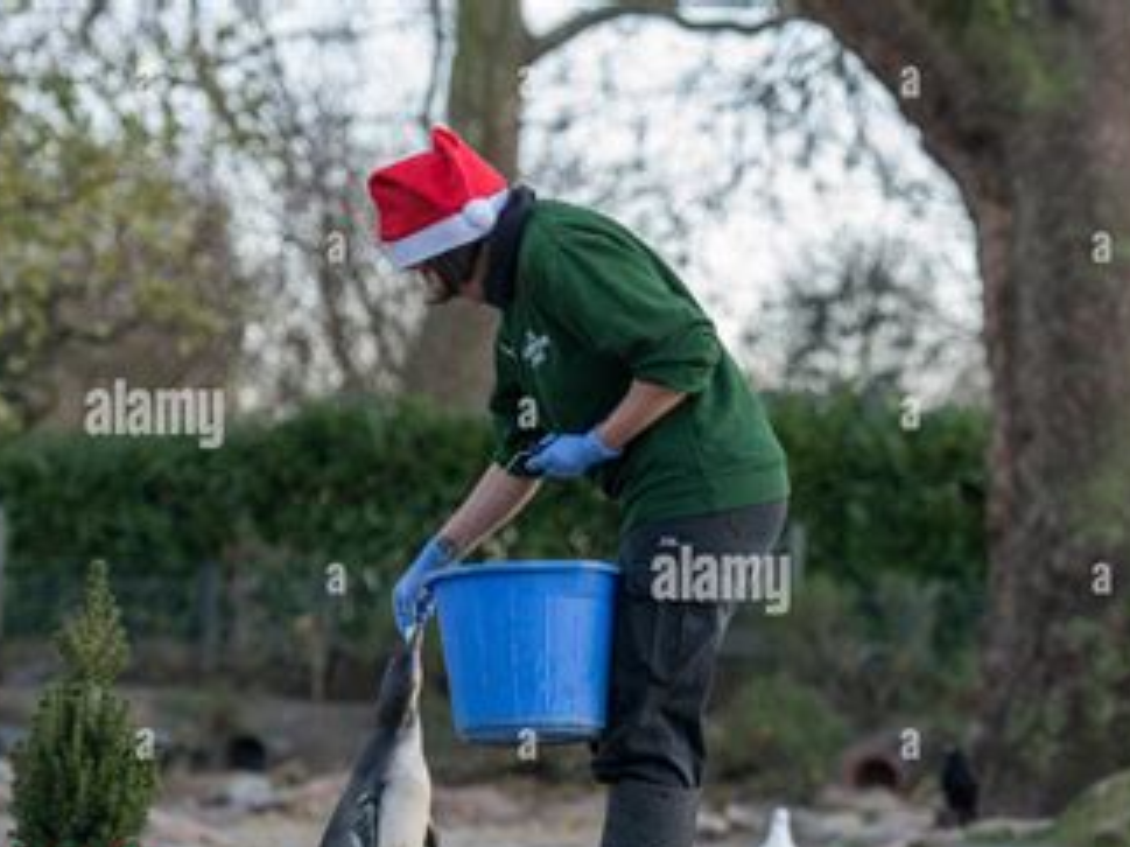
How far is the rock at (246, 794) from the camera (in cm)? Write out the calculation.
Endpoints: (220, 795), (278, 795)
Physical size ~ 33.2 cm
Apparent size = 278 - 220 = 58 px
Focal length ~ 2670 px
Depth = focal length * physical size / apparent size = 2670 * 33.2 / 58 = 1528.3 cm
